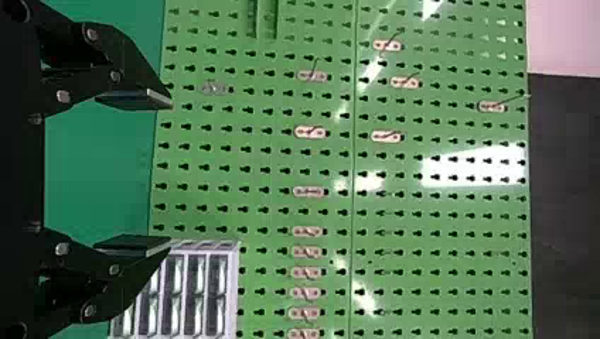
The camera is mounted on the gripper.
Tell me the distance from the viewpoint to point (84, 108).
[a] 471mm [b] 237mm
[a] 471mm
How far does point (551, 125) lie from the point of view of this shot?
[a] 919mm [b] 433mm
[a] 919mm
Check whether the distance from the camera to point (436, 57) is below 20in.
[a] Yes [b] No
[b] No
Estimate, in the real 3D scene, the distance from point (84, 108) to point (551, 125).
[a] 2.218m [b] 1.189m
[b] 1.189m
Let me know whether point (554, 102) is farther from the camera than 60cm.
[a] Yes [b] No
[a] Yes
